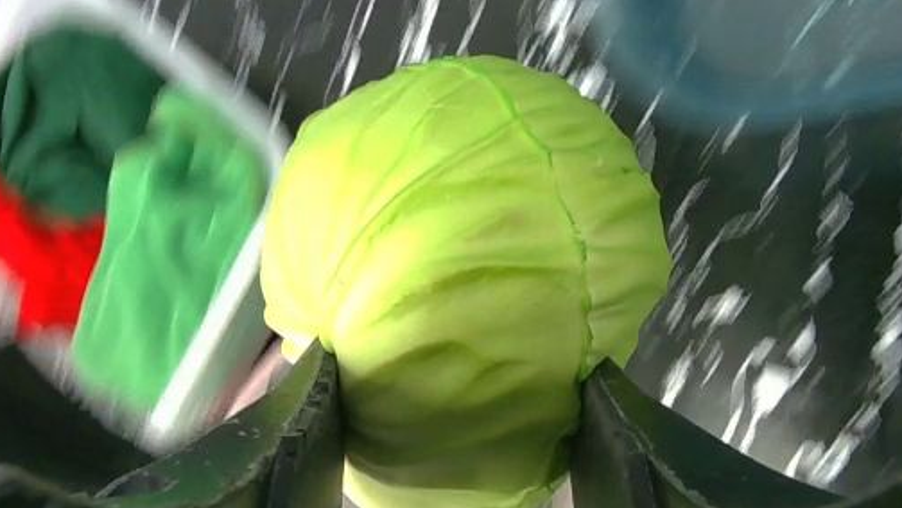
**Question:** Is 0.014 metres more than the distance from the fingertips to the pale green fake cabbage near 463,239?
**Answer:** no

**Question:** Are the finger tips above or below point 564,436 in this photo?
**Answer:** above

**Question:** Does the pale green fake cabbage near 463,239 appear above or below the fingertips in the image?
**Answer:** above

